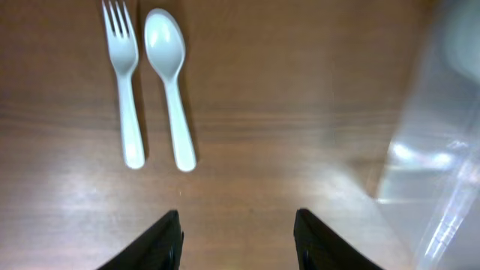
Suppose the robot wants the white fork @ (121, 38) to leave its view as fast as possible. Should it rotate the camera left or right?
a: left
b: right
-> b: right
Suppose a robot drags the white fork @ (121, 38) a little to the left. Relative to the image, is that toward the centre or away from the centre?
a: toward the centre
b: away from the centre
-> b: away from the centre
Which side should I shove the cutlery @ (163, 38) from, right or left, so it slides out of the frame across the more distant side edge?
a: right
b: left
-> b: left
